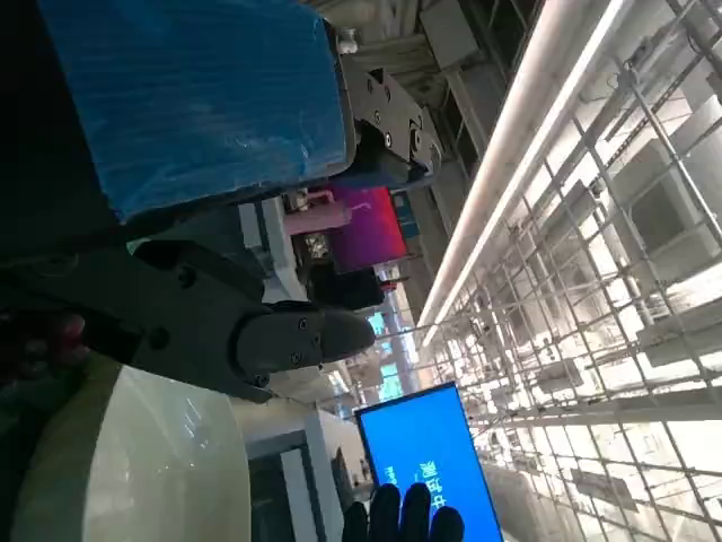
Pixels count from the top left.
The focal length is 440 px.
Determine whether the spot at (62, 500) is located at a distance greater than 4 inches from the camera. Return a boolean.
true
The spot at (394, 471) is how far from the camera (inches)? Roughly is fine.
The camera is 55 inches from the spot at (394, 471).
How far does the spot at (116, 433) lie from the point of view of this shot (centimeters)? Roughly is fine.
Its depth is about 32 centimeters.
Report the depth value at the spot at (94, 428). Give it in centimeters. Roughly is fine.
22 centimeters or so.
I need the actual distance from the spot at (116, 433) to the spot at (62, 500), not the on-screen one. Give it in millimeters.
Roughly 126 millimeters.
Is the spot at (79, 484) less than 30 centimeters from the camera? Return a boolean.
true
